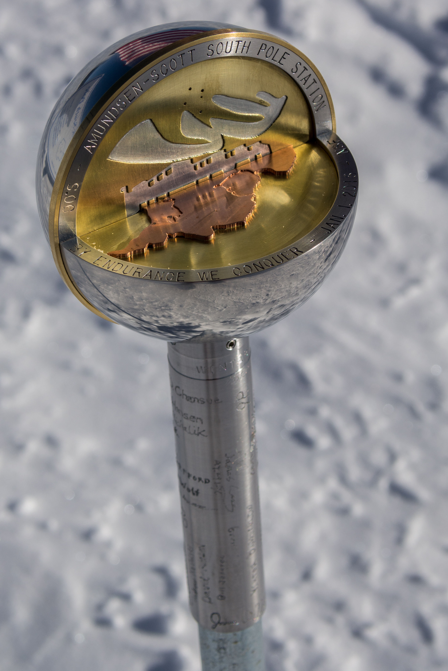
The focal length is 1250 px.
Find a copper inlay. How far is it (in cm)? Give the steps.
Pixel: (208, 206)
Endpoints: (111, 256), (294, 159)
Size in pixels = √((294 - 111)² + (256 - 159)²) = 207 px
True size ≈ 6.9 cm
Depth = focal length × true size / size in pixels = 1250 × 6.9 / 207 = 41.7 cm
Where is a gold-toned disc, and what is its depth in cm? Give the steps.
Pixel: (207, 170)
Endpoints: (76, 221), (314, 130)
Size in pixels = √((314 - 76)² + (221 - 130)²) = 255 px
True size ≈ 8.4 cm
Depth = focal length × true size / size in pixels = 1250 × 8.4 / 255 = 41.2 cm
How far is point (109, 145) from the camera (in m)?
0.398
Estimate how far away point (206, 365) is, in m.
0.436
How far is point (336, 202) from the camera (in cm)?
41.6
